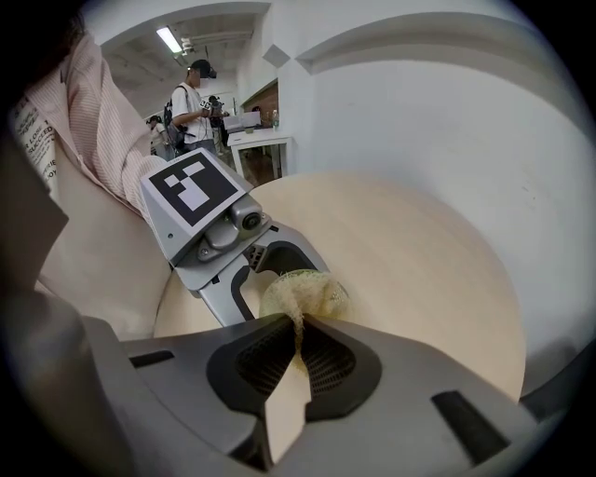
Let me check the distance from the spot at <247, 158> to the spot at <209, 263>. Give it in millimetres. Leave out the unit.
3163
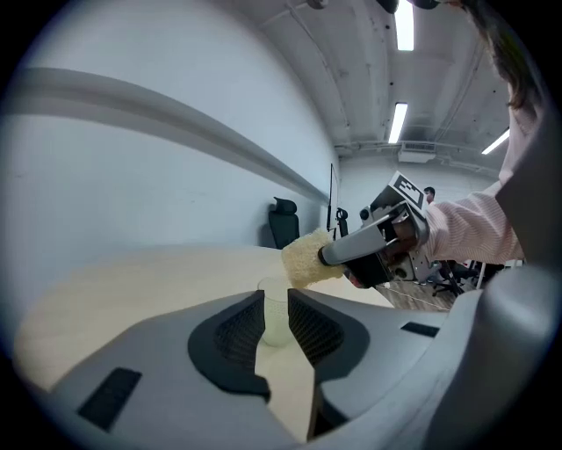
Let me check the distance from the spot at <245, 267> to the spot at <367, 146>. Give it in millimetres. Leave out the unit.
3875
